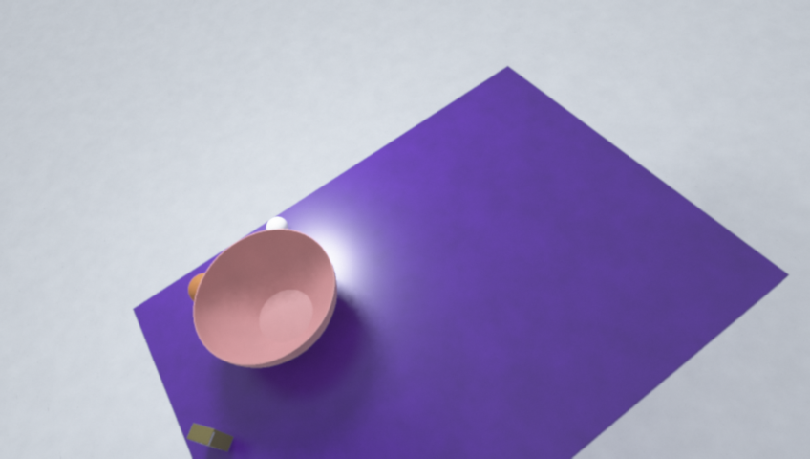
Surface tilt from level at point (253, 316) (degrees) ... 36
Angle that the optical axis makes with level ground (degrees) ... 57
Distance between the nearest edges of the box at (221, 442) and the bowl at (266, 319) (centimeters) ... 9.2
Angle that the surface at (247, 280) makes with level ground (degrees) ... 47
